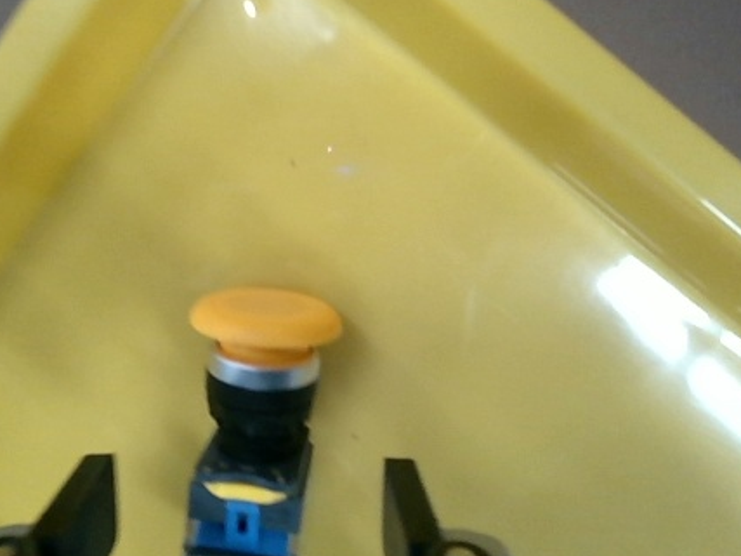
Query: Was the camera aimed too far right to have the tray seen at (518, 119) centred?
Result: No.
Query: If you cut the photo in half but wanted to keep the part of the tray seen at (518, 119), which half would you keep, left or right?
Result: Right.
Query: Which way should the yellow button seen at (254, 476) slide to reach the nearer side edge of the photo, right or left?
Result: Left.
